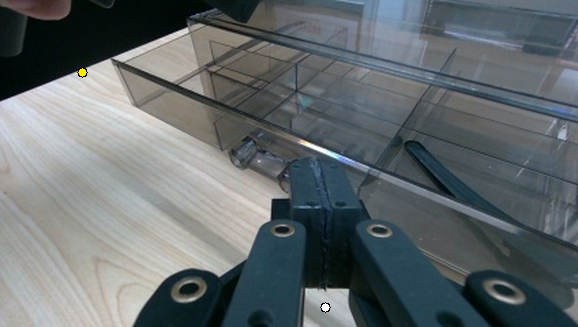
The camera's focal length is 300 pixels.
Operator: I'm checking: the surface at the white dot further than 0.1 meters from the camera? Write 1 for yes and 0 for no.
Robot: 1
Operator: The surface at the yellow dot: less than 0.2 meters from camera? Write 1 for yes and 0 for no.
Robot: 0
